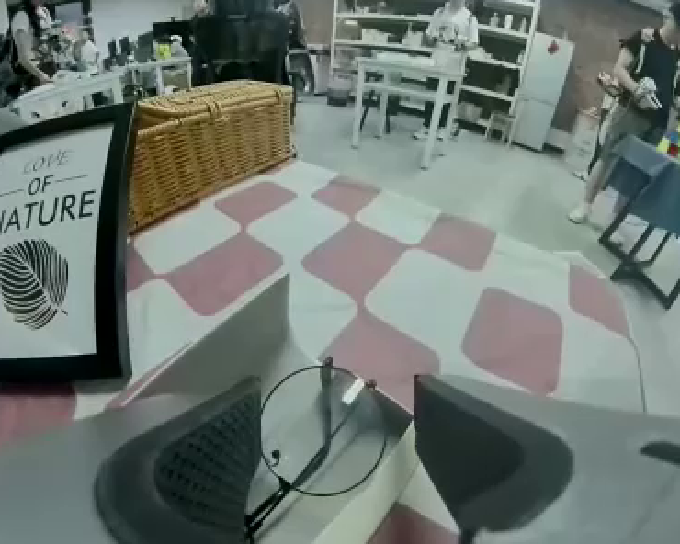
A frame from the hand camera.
estimated 3D distance, the spot at pixel 578,138 to the spot at pixel 399,120 (cm):
244.0
measured depth of the spot at pixel 436,320 (cm):
19.0
the spot at pixel 399,120 range from camera (cm):
332.1
camera range to the spot at pixel 239,120 (cm):
27.3
lens-to-spot at pixel 318,201 distance (cm):
29.5
farthest of the spot at pixel 326,340 and the spot at pixel 333,149:
spot at pixel 333,149
